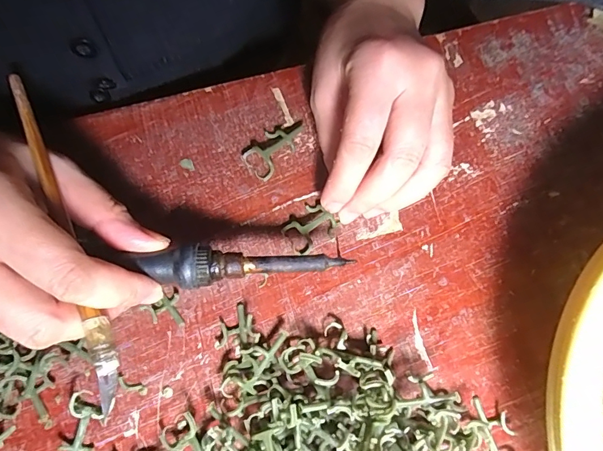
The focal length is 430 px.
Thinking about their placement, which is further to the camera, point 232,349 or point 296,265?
point 232,349

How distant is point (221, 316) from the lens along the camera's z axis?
0.244 m

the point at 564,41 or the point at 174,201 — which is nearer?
the point at 174,201

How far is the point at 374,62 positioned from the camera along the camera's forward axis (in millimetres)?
204

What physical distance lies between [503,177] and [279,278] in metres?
0.154

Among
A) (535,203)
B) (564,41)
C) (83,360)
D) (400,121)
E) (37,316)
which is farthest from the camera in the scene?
(564,41)

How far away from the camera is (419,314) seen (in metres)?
0.247

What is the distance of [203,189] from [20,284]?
4.52 inches

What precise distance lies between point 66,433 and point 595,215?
327mm

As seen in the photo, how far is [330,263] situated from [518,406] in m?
0.132

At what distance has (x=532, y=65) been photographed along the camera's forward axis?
292 millimetres

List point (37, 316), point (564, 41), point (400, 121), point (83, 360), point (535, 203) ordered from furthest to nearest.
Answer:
point (564, 41) > point (535, 203) > point (83, 360) > point (400, 121) > point (37, 316)

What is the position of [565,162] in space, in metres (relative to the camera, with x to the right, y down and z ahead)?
(0.171, -0.041, 0.276)

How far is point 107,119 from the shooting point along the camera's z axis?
0.275 meters

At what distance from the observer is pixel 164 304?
24.2 cm

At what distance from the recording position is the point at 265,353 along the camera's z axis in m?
0.227

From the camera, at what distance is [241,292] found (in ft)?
0.812

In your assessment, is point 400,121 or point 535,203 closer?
point 400,121

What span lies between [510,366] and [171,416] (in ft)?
0.614

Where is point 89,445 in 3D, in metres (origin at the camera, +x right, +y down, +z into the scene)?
(-0.109, 0.113, 0.225)

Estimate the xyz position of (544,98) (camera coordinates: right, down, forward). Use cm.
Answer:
(16.2, -8.5, 28.6)

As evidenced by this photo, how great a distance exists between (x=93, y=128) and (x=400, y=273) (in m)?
0.208

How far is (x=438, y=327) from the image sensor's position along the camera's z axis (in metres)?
0.245
